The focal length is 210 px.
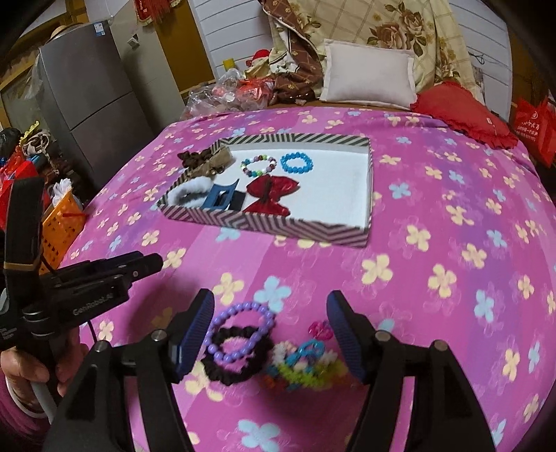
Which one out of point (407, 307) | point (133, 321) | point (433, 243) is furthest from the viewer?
point (133, 321)

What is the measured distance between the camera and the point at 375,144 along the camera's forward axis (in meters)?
0.371

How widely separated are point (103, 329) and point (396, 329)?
0.382 m

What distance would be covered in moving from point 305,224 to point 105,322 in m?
0.325

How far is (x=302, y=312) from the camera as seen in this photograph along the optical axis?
7.83 inches

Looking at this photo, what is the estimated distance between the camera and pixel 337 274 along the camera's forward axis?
0.709 ft

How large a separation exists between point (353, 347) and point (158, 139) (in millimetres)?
888

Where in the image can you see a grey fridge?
(90, 104)

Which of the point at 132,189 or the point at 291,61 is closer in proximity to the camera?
the point at 132,189

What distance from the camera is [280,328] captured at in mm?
193

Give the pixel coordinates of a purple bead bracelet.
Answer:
(243, 330)

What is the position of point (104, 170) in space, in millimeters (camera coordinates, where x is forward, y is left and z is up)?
(997, 1033, 428)

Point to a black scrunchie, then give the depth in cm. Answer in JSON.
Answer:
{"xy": [229, 377], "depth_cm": 15.7}

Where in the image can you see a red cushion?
[462,115]

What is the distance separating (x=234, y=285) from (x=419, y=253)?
0.729ft

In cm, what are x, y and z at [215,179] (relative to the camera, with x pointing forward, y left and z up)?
(39.4, 10.2, 11.4)

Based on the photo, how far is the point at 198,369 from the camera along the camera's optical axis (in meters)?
0.179

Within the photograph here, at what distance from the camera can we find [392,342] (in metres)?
0.066

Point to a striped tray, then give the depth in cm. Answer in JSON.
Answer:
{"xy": [278, 223], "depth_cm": 24.5}

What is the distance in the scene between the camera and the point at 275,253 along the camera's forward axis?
0.253 m

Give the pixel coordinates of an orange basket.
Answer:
[63, 223]

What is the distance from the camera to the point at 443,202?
0.238 m

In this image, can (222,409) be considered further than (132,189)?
No
